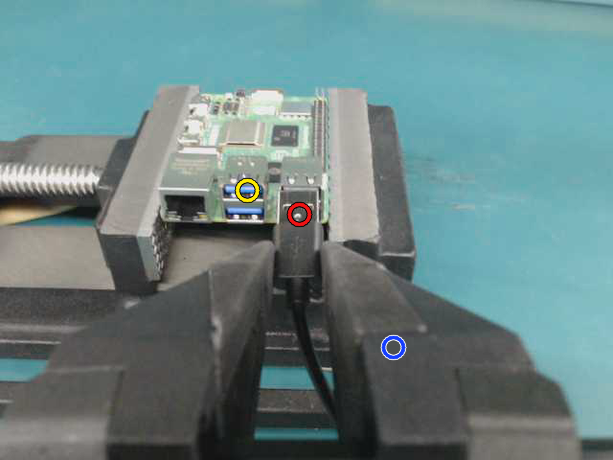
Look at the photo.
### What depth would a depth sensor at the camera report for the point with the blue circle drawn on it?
Roughly 81 millimeters

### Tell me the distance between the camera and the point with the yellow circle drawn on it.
Roughly 196 millimeters

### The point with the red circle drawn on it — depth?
Roughly 173 millimeters

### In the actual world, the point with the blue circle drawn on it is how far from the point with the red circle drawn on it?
Roughly 96 millimeters

